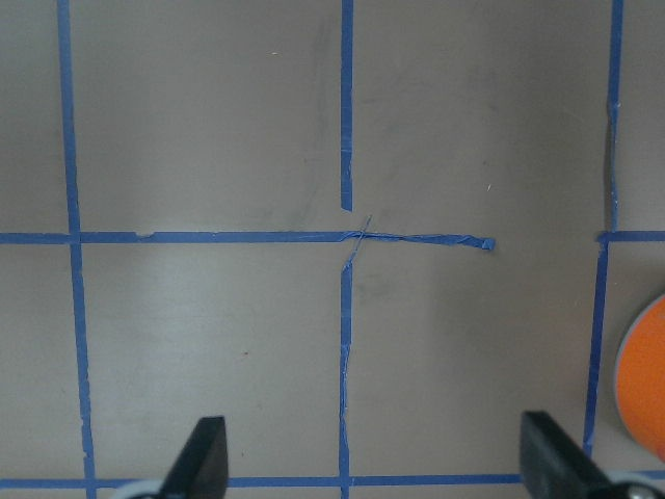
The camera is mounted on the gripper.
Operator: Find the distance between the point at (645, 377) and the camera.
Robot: 411 mm
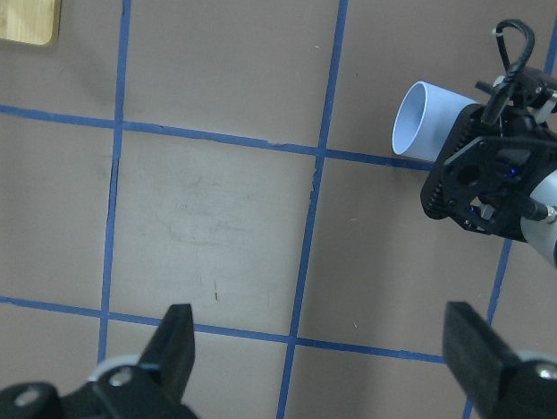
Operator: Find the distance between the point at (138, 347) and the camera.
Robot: 515 mm
